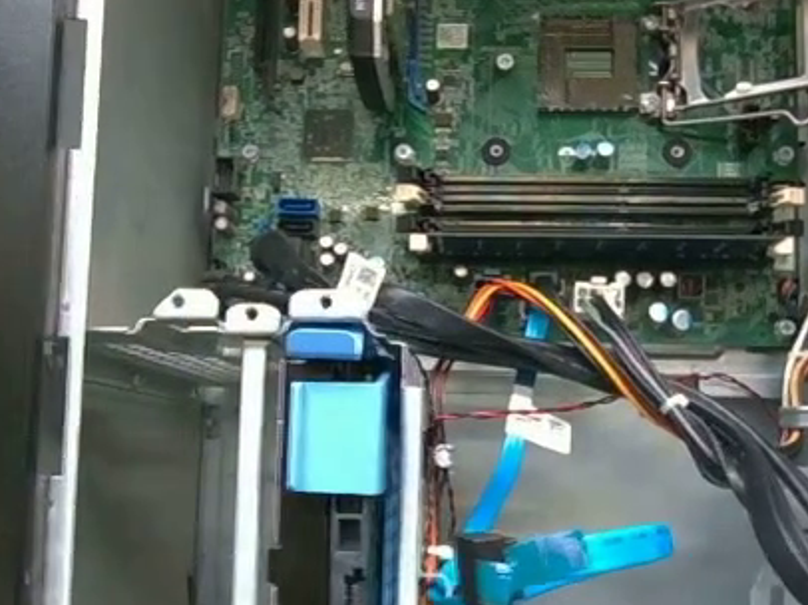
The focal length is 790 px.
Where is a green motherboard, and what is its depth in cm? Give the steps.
Pixel: (526, 60)
Edge pixels: (219, 134), (795, 134)
Apparent size = 795 - 219 = 576 px
Actual size: about 24.1 cm
Depth = focal length * actual size / apparent size = 790 * 24.1 / 576 = 33.1 cm
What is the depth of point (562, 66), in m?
0.332
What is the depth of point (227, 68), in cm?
33.9
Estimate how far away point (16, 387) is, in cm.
17.4
